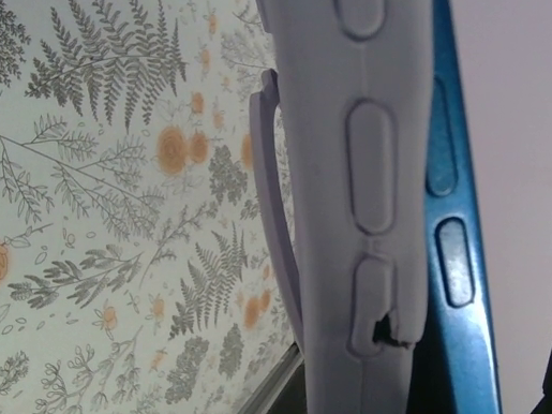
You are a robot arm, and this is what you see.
Estimate how far pixel column 118, row 114 lies from pixel column 197, row 15 in the physical scene. Give it in centimetres.
about 13.5 cm
From the camera's viewpoint, is pixel column 149, row 146 closer in than pixel column 212, row 306? (yes/no)
yes
quick check: pixel column 118, row 114 or pixel column 191, row 408 closer to cam?
pixel column 118, row 114
Looking at this photo, what's the depth of pixel column 197, row 15? Give it in centimetres.
about 42.1 cm
Of the two, pixel column 68, row 32 and pixel column 318, row 169, which one is farther back?
pixel column 68, row 32
